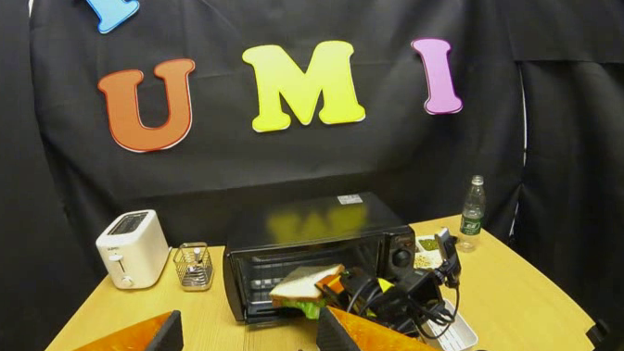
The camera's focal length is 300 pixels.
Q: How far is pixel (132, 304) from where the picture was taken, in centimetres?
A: 52.0 centimetres
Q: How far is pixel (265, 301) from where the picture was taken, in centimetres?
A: 52.4 centimetres
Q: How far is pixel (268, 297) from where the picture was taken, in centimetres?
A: 53.2 centimetres
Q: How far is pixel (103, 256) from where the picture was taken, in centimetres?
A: 53.9 centimetres
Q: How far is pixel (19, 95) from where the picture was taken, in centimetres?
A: 53.3 centimetres
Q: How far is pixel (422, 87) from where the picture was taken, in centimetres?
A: 88.7 centimetres
